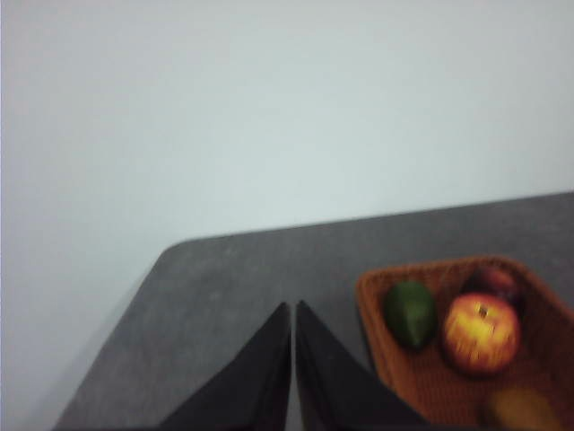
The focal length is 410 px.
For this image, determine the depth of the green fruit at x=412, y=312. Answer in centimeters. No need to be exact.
43
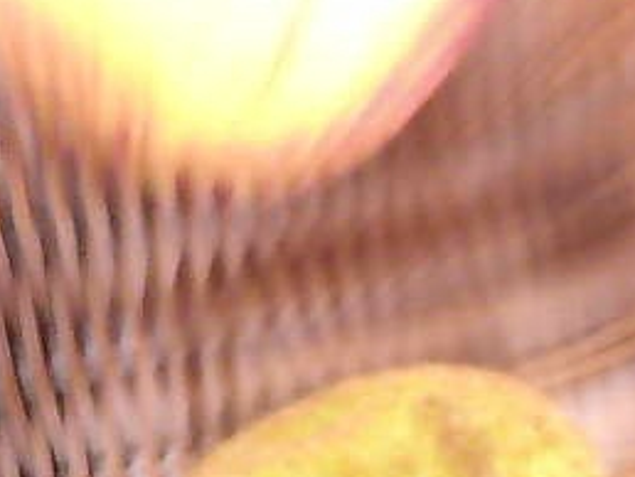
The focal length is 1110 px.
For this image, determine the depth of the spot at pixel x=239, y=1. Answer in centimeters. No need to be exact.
12
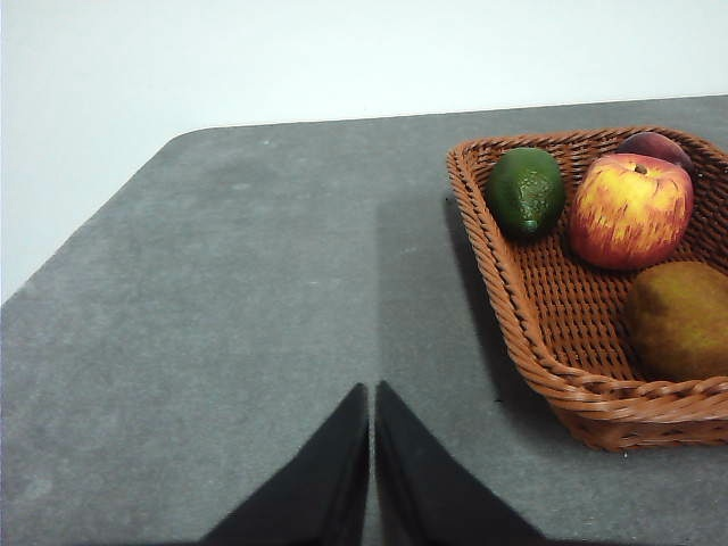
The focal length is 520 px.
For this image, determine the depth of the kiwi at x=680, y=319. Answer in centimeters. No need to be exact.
24
